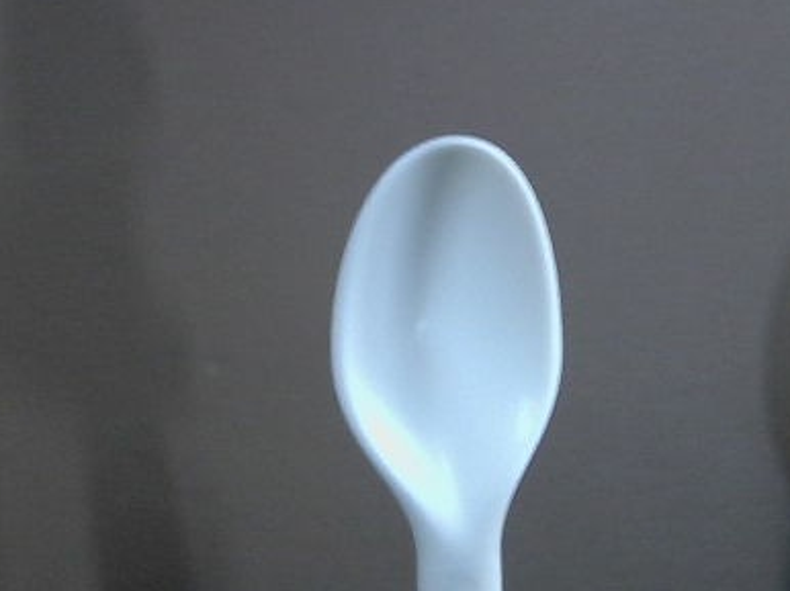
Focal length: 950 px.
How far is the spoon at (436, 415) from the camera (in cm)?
14.8
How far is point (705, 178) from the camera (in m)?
0.27
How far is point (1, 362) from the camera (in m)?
0.23
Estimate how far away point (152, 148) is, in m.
0.24
